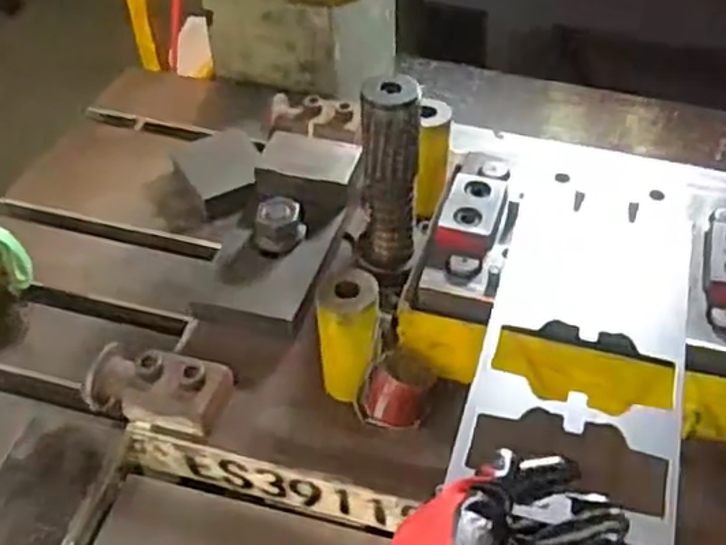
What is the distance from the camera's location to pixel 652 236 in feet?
1.846

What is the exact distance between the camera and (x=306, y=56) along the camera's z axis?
3.422 feet

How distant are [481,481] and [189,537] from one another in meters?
0.222

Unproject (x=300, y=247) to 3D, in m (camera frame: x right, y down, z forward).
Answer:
(-0.049, -0.020, 0.666)

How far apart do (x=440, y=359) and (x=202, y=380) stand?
0.161 meters

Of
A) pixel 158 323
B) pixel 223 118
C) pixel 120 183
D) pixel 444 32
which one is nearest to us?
pixel 158 323

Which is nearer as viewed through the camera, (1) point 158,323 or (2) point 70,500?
(2) point 70,500

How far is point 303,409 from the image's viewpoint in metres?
0.574

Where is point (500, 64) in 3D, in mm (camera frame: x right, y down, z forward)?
(359, -540, 2130)

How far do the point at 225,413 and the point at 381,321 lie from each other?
130mm

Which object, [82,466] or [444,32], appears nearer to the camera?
[82,466]

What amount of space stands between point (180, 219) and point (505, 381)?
0.529 m

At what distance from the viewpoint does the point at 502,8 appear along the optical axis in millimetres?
2060

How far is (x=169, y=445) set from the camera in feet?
1.893

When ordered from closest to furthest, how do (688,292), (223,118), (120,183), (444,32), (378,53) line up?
(688,292), (120,183), (223,118), (378,53), (444,32)

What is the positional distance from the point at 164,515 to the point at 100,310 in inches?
13.48

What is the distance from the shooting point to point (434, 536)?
383 millimetres

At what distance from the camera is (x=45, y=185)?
37.61 inches

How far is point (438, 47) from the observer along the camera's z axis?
1.998m

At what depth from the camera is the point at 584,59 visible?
2.092 metres

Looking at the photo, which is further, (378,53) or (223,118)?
(378,53)

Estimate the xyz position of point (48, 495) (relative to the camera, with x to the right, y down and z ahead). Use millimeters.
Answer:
(-200, 143, 544)

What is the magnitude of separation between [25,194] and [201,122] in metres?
0.228
